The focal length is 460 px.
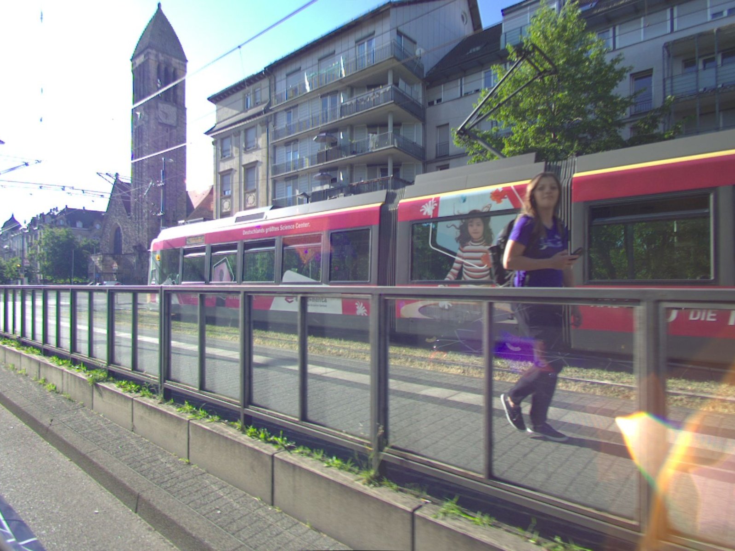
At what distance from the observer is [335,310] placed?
34.6 feet

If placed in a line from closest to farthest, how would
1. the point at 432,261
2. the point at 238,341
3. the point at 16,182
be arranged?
the point at 432,261 → the point at 238,341 → the point at 16,182

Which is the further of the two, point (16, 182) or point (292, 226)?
point (16, 182)

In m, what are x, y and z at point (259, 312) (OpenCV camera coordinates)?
(-2.92, 0.99, 12.31)

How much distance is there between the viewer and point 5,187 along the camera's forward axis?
21.5 metres

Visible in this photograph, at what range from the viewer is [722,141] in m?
6.22

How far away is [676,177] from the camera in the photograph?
6.39 m

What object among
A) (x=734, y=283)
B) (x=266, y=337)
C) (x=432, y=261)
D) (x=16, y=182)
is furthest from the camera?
(x=16, y=182)

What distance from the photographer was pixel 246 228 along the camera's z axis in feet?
42.8

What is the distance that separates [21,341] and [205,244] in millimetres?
7697

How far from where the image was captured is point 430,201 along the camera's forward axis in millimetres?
8991

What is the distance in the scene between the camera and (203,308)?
565 inches

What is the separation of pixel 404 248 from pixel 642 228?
166 inches

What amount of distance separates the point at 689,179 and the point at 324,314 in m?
7.36

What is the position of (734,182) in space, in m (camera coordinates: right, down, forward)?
(4.72, -1.17, 6.05)

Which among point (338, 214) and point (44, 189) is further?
point (44, 189)

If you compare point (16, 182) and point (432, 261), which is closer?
point (432, 261)

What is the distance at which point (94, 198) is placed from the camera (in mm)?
24610

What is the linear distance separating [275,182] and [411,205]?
29.7 metres

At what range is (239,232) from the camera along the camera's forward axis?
43.4 ft

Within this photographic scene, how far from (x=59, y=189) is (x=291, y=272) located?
1602 cm

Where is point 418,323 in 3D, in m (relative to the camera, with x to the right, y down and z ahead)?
(1.00, 0.92, 9.14)

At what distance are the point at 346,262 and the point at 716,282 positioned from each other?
908cm
